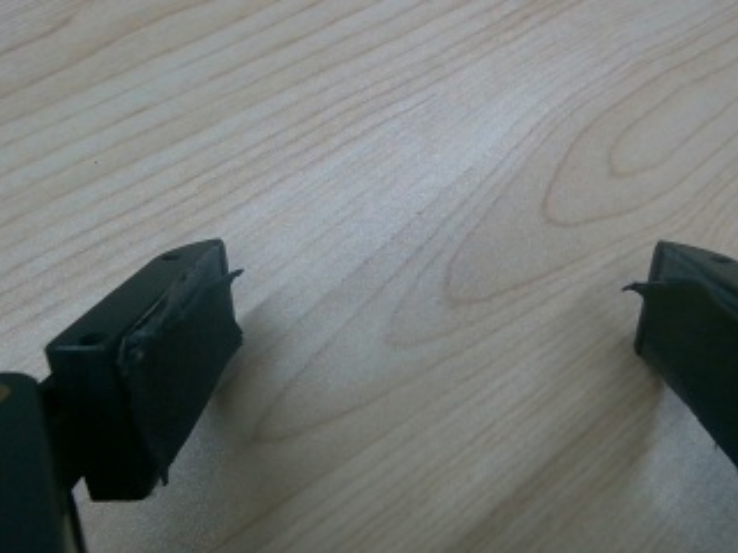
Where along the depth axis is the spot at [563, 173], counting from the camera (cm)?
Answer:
12.2 cm.
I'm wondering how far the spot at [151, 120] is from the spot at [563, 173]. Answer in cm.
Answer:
10.6 cm.
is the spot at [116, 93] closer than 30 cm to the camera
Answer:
Yes.
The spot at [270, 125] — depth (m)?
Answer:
0.128 m.
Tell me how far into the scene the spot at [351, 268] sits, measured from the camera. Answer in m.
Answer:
0.116 m.
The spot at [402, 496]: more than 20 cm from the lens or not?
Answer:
No.
